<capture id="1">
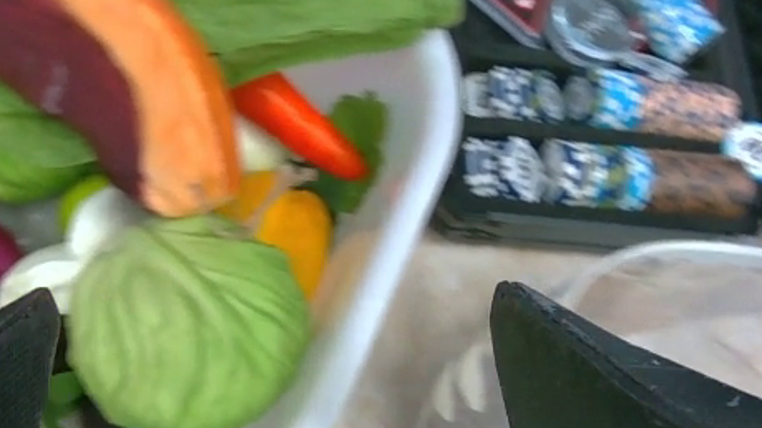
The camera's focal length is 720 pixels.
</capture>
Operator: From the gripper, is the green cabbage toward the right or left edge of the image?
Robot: Left.
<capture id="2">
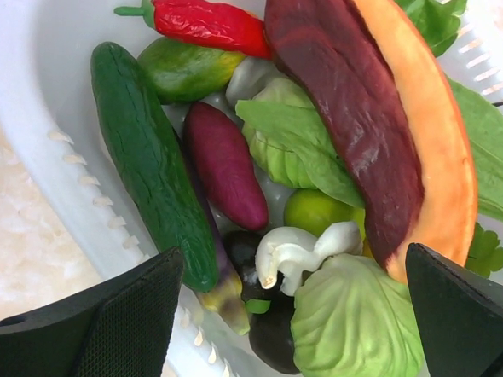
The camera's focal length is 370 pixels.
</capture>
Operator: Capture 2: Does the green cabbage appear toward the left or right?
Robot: Right.
